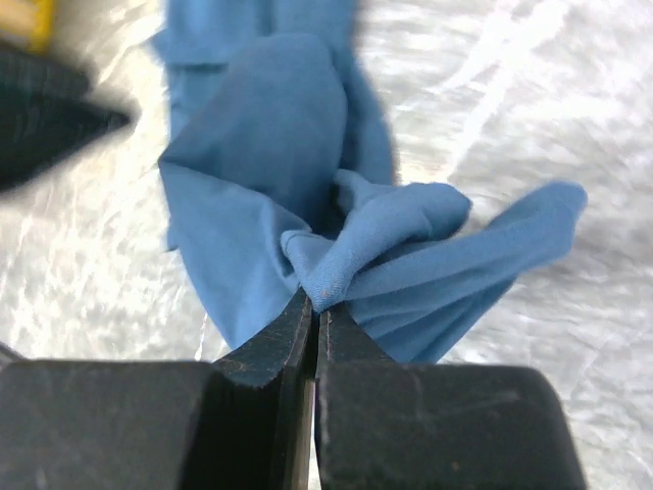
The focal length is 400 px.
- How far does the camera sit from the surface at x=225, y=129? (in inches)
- 9.5 inches from the camera.
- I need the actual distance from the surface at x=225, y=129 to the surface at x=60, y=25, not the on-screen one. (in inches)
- It comes to 15.0 inches.
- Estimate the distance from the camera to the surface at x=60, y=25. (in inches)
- Roughly 18.1 inches from the viewpoint.
